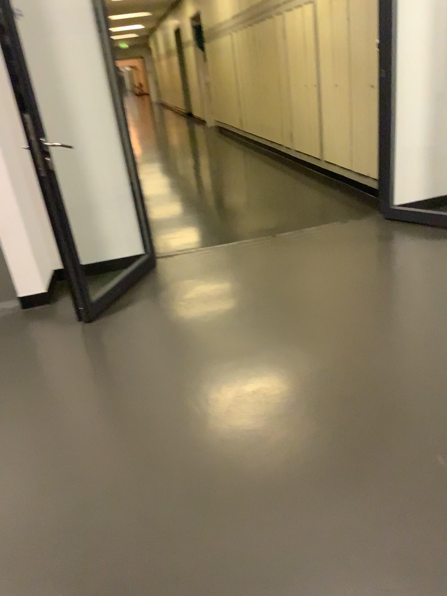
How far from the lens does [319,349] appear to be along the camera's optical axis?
2.45 meters

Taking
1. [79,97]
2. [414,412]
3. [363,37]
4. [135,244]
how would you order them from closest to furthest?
1. [414,412]
2. [79,97]
3. [135,244]
4. [363,37]

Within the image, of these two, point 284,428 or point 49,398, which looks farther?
point 49,398

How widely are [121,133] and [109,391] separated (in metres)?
1.97

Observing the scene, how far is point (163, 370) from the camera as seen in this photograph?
2.45 metres

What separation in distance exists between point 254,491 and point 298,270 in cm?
197

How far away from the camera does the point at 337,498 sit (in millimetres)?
1597

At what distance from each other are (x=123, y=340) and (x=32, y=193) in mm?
1193

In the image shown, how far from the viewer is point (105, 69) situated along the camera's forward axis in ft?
10.7

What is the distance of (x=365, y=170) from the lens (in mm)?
4566

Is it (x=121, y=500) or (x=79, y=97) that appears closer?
(x=121, y=500)

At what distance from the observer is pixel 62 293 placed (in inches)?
134

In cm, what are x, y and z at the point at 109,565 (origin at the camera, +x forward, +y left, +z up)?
(149, 34, -83)

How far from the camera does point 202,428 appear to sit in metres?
2.01

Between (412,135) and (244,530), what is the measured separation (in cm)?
338

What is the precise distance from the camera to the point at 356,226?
159 inches

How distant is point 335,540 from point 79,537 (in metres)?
0.81

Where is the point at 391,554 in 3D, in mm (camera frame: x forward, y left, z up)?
(1400, -480, -746)

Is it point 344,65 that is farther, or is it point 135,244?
point 344,65

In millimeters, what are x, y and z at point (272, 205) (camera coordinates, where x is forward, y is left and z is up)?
(4422, -449, 778)

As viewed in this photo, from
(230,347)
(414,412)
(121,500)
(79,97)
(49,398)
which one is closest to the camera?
(121,500)

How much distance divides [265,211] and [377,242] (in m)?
1.07

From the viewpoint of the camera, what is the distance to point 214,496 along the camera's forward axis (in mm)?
1677
